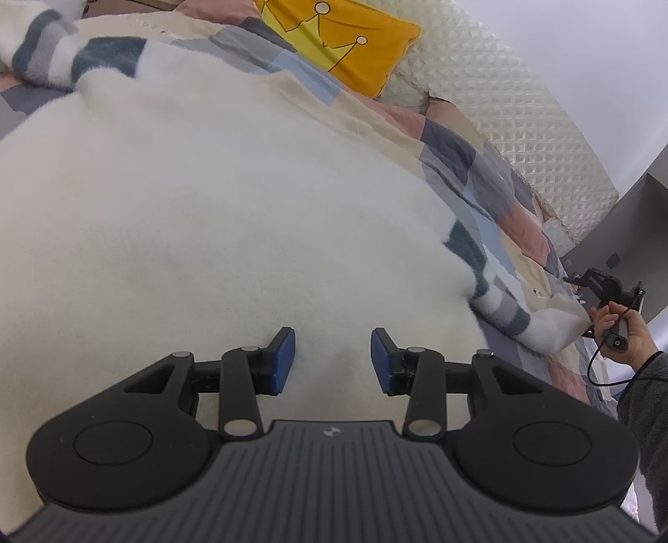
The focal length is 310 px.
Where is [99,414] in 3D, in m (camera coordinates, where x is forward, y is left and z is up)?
(0.053, 0.058, -0.037)

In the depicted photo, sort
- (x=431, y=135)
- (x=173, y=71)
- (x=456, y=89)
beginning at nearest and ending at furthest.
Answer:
(x=173, y=71) → (x=431, y=135) → (x=456, y=89)

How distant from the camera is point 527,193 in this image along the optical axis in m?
1.023

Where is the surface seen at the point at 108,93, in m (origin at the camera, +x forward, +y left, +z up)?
(0.191, 0.202, 0.150)

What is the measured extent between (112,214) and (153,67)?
26.5 cm

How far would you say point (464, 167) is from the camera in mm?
777

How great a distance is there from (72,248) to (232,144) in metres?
0.190

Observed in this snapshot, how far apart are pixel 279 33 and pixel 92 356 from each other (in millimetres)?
921

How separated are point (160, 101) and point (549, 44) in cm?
135.3

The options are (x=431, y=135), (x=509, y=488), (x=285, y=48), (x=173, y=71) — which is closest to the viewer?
(x=509, y=488)

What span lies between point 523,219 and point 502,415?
0.943 m

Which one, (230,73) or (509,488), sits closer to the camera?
(509,488)

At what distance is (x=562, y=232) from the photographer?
3.857ft

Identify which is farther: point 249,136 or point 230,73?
point 230,73

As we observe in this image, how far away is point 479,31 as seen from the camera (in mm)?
784

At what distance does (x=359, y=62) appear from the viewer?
0.786 meters

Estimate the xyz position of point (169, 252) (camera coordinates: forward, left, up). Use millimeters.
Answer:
(158, 94, 6)

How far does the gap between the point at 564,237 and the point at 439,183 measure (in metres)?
0.992

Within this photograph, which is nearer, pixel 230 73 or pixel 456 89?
pixel 230 73

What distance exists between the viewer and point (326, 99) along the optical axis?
60.9 centimetres

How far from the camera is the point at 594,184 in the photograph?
101.5cm

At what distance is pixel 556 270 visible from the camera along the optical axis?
905 mm

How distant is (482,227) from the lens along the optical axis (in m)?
0.705
